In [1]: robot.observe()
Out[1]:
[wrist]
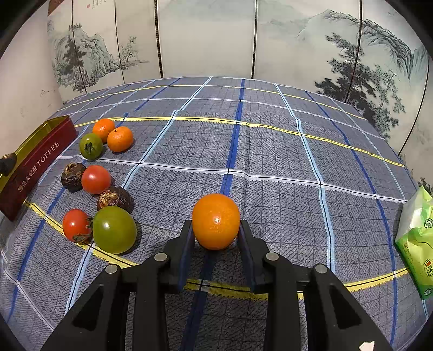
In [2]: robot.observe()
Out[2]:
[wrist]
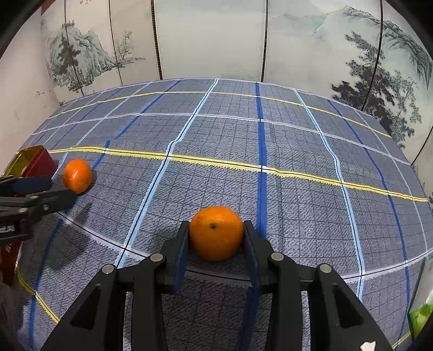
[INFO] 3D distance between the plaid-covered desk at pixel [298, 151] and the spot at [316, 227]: 103 mm
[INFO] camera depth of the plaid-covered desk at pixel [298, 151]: 187 mm
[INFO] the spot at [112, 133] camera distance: 230 mm
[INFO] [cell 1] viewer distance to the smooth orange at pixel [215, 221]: 98 mm
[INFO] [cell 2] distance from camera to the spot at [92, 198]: 148 mm
